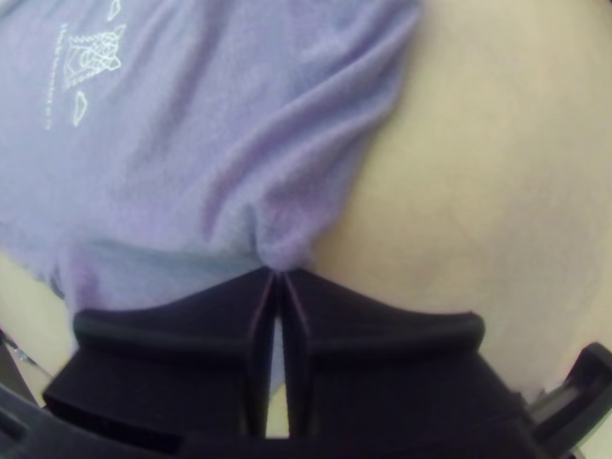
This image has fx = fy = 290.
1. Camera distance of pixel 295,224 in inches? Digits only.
4.5
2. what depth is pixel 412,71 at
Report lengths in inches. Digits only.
4.0
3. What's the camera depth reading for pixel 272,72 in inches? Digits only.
4.1
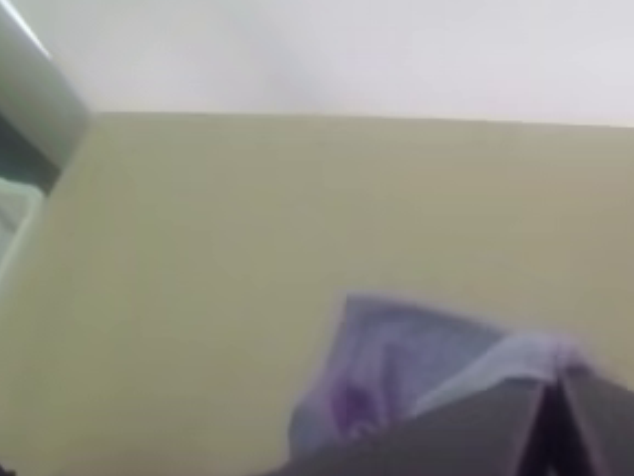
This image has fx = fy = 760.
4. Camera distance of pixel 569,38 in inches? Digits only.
25.0
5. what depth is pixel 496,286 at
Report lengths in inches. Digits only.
20.2
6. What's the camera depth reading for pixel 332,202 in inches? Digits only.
25.4
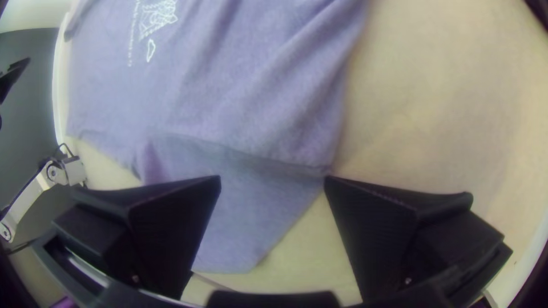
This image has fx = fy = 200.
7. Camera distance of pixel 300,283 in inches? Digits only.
5.7
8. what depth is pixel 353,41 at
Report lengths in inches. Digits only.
3.9
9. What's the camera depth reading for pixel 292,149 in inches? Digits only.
4.8
